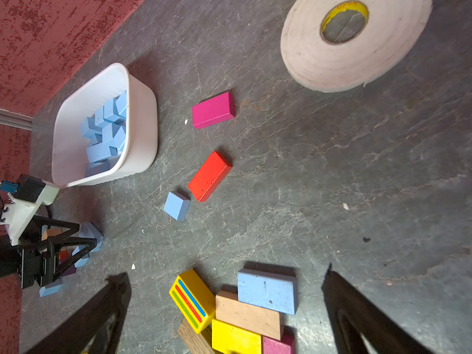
how much further does the gripper need to advance to be level with the plain wooden block near 260,320
(A) 12.1 centimetres (B) 5.7 centimetres (C) 8.3 centimetres
(B)
Closer to the TCP: the yellow block near 191,294 or the blue brick near 268,290?
(A) the yellow block (B) the blue brick
(B)
Do you know how far the fingertips are from the blue cube near 177,202?
(A) 19.3 centimetres (B) 36.5 centimetres (C) 69.1 centimetres
(A)
Is the plain wooden block near 260,320 left or right of the gripper, and by how much?
(A) left 3.6 centimetres (B) right 3.6 centimetres
(B)
